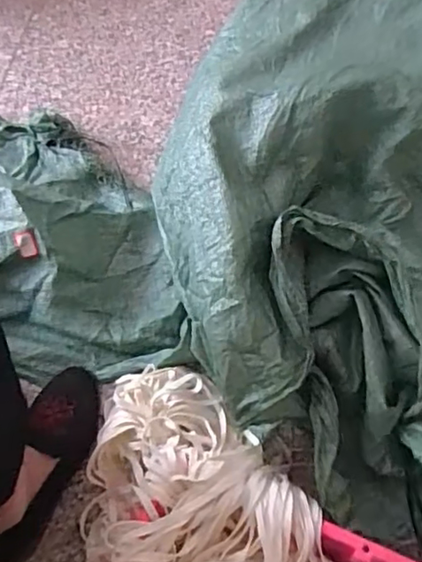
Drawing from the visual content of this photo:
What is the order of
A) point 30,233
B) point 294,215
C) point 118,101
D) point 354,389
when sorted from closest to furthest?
point 294,215 → point 354,389 → point 30,233 → point 118,101

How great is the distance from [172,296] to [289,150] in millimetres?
292

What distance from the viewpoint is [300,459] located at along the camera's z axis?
715 mm

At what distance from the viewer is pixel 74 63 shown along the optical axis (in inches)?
37.90

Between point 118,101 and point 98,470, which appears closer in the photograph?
point 98,470

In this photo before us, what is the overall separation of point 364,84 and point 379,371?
0.29 metres

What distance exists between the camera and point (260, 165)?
581 mm

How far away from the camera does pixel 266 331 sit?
1.866 feet

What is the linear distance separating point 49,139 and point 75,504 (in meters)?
0.52

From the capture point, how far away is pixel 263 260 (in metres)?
0.58

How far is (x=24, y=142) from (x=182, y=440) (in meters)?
0.52

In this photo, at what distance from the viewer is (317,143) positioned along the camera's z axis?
56.8cm

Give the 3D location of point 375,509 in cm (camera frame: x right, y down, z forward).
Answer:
(17.6, 24.0, 61.2)

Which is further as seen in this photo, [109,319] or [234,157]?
[109,319]

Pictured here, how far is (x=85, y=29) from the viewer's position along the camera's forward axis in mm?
982

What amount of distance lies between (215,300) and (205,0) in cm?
68.3

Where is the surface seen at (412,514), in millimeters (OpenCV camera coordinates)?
(210, 240, 597)

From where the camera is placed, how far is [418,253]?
60.1cm

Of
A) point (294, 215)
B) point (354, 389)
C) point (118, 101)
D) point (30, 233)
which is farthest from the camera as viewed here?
point (118, 101)

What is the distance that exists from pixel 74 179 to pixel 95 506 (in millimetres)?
454

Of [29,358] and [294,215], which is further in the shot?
[29,358]

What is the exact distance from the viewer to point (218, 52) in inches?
24.30

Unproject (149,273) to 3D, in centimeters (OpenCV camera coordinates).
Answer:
(-8.3, -1.3, 79.1)
